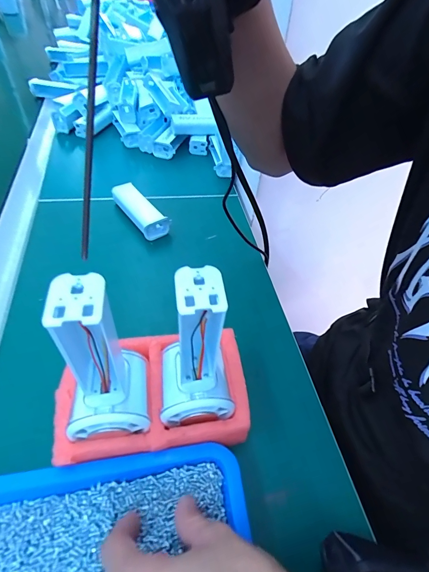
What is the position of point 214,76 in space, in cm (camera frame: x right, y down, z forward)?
(0.1, -12.3, 19.2)

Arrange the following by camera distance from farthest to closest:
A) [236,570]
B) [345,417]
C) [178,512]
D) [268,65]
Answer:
[345,417] → [268,65] → [178,512] → [236,570]

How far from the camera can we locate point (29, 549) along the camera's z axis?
0.718 feet

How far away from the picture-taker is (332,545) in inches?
7.73

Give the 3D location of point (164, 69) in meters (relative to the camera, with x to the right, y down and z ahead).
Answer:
(-0.108, -0.476, 0.721)

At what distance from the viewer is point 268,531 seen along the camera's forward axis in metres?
0.23

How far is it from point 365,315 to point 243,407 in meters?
0.24

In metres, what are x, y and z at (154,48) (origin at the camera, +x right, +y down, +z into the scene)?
(-0.135, -0.544, 0.751)

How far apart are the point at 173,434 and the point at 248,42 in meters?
0.30

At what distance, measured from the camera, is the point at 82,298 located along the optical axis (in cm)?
16.4

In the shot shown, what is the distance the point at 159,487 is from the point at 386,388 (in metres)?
0.23

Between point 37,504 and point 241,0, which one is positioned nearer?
point 241,0

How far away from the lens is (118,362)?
248mm

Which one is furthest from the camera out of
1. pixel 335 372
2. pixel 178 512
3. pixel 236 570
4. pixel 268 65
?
pixel 335 372

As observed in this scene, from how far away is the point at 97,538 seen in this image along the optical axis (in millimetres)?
221

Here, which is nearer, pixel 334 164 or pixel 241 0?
pixel 241 0

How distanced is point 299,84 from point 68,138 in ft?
1.70

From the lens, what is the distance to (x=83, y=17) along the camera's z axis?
110.4cm

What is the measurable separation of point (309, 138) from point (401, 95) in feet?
0.23

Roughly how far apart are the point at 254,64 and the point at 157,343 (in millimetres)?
248

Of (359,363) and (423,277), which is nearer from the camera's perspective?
(423,277)

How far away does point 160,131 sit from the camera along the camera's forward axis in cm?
61.4

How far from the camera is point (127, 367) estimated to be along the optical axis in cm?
25.1
